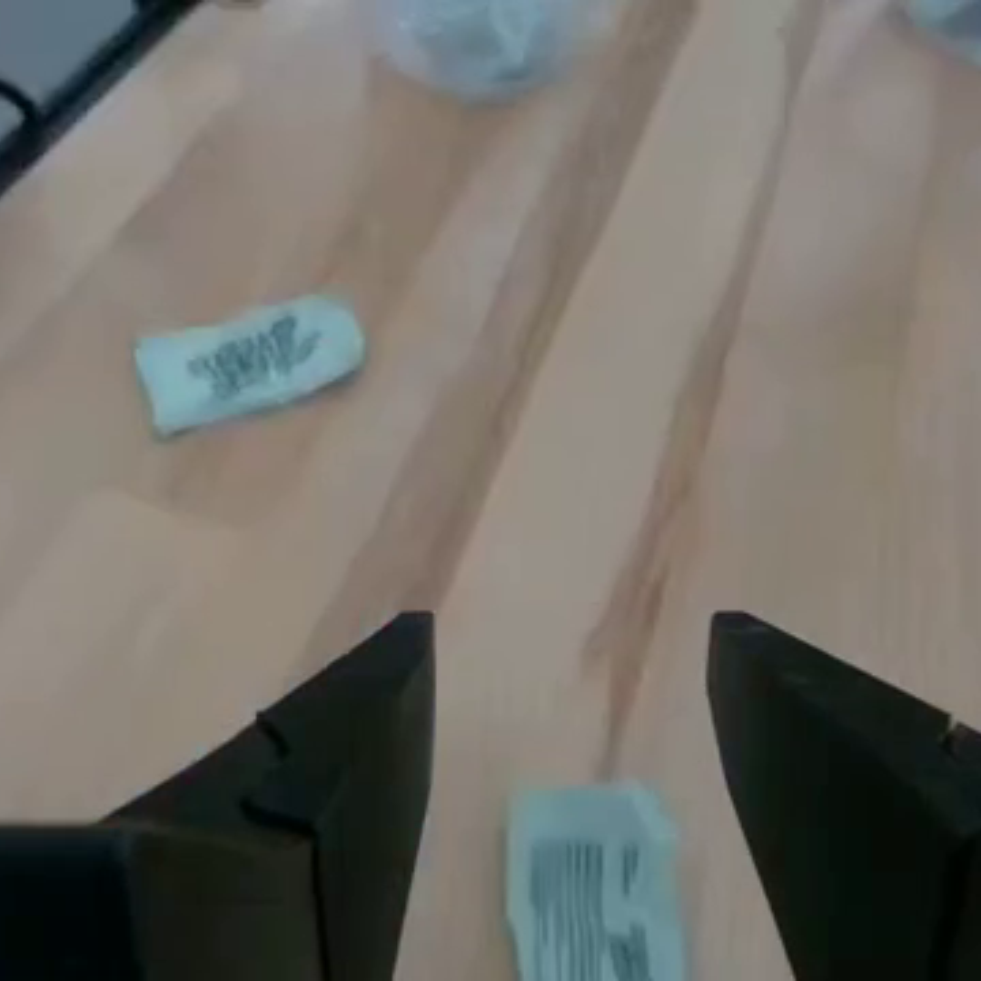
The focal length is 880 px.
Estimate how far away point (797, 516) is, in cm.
21.4
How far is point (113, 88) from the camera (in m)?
0.308
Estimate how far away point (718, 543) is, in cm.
21.0
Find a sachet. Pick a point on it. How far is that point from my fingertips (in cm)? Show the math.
Where the fingertips would meet: pixel (570, 645), depth: about 10.9 cm
Sachet: pixel (581, 878), depth: about 16.6 cm
Forward = object depth - fingertip depth = 16.6 - 10.9 = 5.7 cm
Right of the fingertips: about 0.8 cm
Down from the fingertips: about 5.4 cm
Total distance = sqrt(forward^2 + right^2 + down^2) = sqrt(5.7^2 + 0.8^2 + 5.4^2) = 7.9 cm
